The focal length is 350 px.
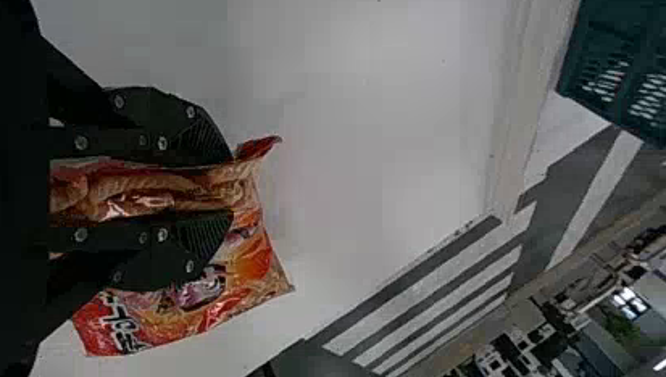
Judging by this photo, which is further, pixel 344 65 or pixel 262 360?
pixel 262 360

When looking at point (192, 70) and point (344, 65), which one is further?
point (344, 65)

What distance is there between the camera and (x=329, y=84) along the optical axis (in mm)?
264

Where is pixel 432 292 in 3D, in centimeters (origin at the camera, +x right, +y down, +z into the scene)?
(97.8, 101.7, 339.6)

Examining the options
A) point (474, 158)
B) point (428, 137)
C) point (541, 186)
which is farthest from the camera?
point (541, 186)

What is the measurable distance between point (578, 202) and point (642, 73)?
4.171 meters

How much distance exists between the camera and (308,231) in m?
0.369

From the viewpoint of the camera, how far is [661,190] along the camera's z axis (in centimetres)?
557.7

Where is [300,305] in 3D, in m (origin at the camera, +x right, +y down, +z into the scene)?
(-0.043, 0.155, 0.467)

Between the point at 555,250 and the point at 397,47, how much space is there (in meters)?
5.662

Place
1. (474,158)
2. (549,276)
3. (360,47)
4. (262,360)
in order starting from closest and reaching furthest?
(360,47)
(474,158)
(262,360)
(549,276)

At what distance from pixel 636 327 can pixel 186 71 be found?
14.971 m

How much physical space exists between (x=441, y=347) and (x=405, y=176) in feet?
20.264

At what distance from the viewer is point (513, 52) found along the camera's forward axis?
0.322 metres

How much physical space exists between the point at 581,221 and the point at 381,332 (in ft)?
10.138

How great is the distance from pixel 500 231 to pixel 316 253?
312.1cm

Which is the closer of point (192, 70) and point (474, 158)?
point (192, 70)

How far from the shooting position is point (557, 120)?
0.465 metres

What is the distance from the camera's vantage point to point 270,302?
42.2 cm

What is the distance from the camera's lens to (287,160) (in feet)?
0.963

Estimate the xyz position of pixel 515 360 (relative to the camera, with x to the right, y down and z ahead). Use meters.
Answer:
(4.138, 3.904, 7.796)

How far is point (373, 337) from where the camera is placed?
3.457 metres

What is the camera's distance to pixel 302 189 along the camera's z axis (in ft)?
1.060
